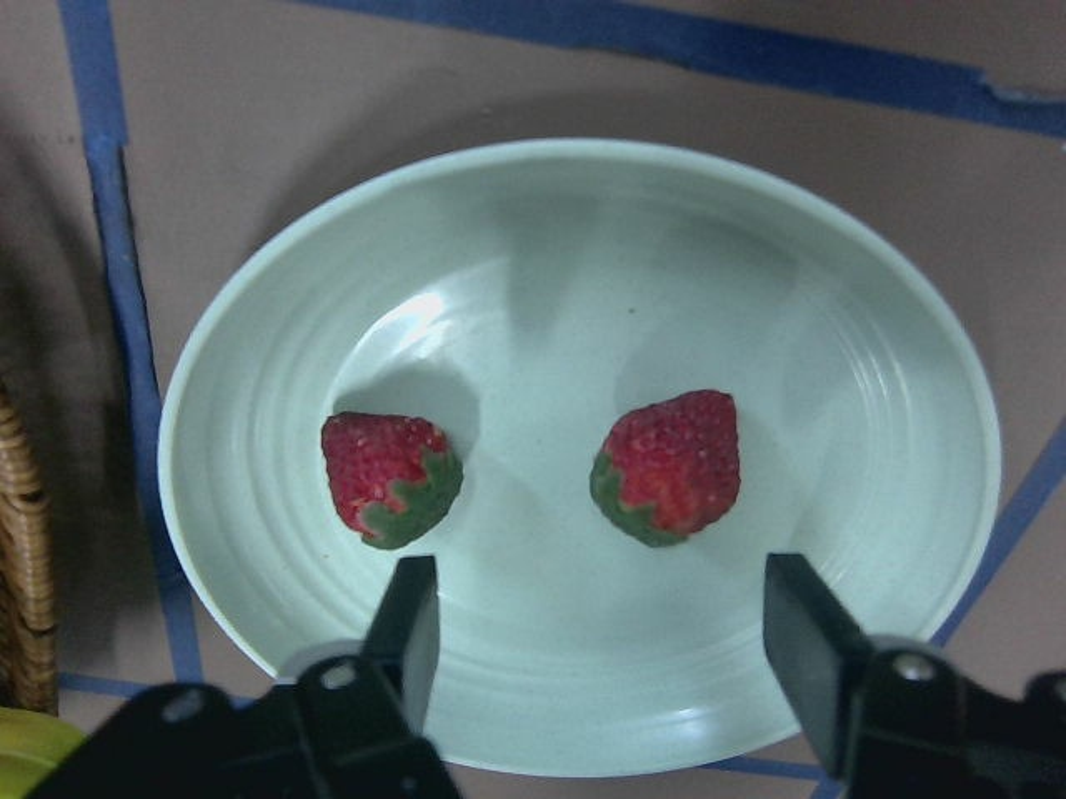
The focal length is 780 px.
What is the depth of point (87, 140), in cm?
16.3
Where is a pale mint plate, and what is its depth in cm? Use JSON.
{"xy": [523, 292], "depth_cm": 16.9}
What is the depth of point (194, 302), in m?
0.18
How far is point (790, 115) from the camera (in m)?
0.15
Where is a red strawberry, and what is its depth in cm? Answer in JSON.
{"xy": [663, 481], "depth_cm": 17.5}
